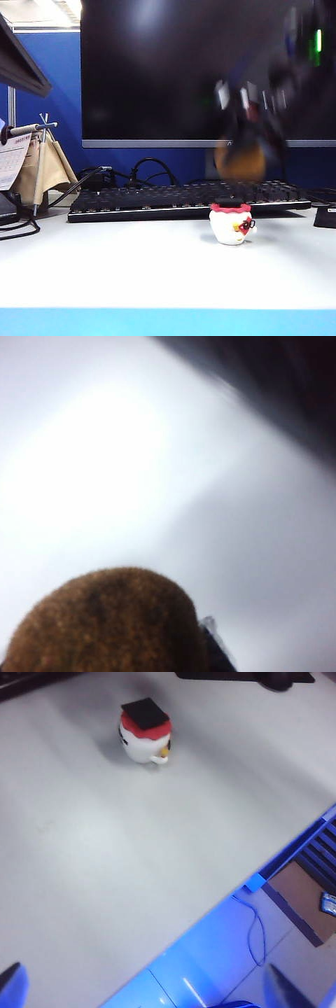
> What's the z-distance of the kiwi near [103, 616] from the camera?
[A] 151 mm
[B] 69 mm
B
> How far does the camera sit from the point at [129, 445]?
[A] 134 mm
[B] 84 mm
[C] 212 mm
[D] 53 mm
C
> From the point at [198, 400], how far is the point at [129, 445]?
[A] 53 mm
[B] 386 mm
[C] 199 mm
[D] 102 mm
A
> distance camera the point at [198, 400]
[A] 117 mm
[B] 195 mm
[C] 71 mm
B
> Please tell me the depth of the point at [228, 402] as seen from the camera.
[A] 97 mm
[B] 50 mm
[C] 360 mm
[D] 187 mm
D
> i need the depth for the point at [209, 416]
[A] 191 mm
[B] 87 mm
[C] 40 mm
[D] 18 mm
A
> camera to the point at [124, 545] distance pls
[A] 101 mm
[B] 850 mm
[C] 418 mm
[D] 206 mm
D
